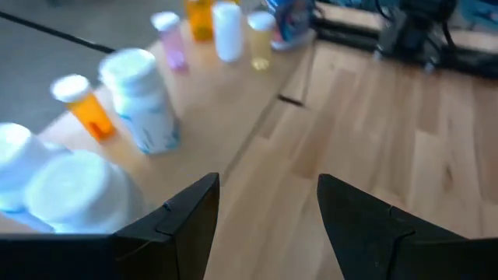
Operator: From where this photo was taken, how far away is the big white bottle located at (x=130, y=76)? I need it in cm. Round it.
Robot: approximately 17 cm
Operator: From where this photo was taken, how far away is the orange vial located at (x=71, y=88)? I need it in cm. Round it.
Robot: approximately 21 cm
Operator: From where this photo was taken, how far away is the pink vial located at (x=165, y=19)? I need it in cm. Round it.
Robot: approximately 27 cm
Operator: How wide should I open the fingers to get around the big white bottle located at (x=130, y=76)? I need it in cm. Round it.
Robot: approximately 4 cm
Operator: 1.1 cm wide hole, the orange vial located at (x=71, y=88) pass or not
Robot: nope
Operator: The length of the big white bottle located at (x=130, y=76) is what? I need it in cm. Round it.
Robot: approximately 9 cm
